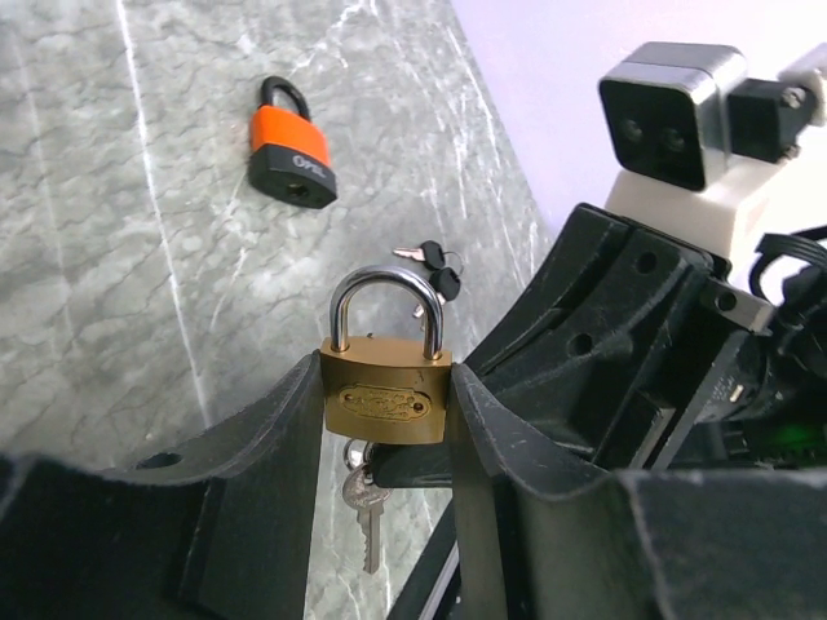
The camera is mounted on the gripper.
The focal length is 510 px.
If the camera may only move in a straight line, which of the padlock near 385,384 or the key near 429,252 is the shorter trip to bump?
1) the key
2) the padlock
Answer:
2
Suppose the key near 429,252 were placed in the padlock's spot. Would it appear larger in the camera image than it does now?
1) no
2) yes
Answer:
2
